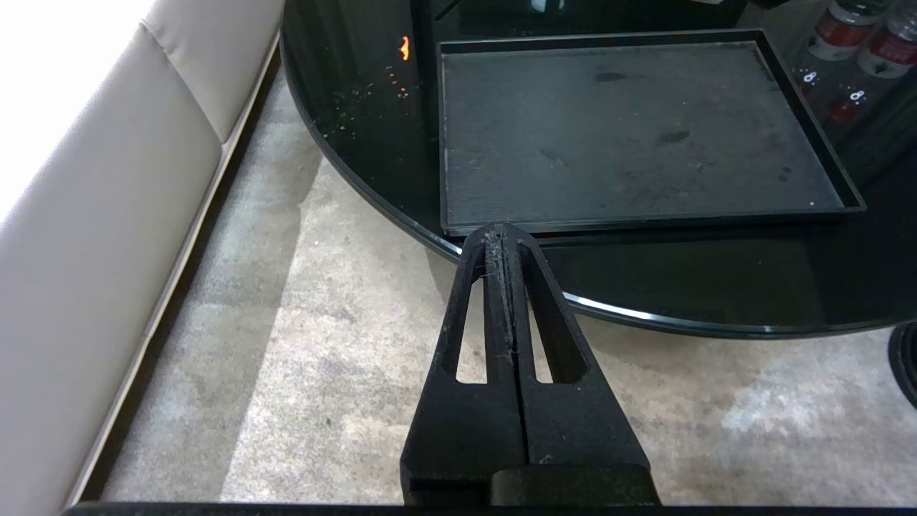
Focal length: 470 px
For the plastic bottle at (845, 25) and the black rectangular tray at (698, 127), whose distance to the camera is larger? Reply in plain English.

The plastic bottle is further.

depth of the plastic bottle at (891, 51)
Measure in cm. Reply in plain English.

It's roughly 51.3 cm from the lens.

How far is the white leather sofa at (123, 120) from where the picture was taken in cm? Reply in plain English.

It's about 61.1 cm away.

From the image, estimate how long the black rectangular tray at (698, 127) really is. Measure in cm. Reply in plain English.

I'd say 36.2 cm.

